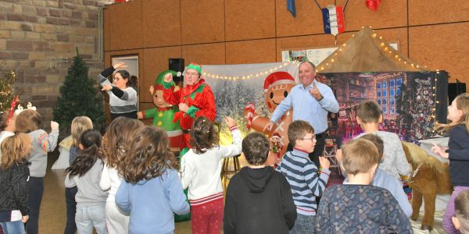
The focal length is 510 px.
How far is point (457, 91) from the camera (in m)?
5.875
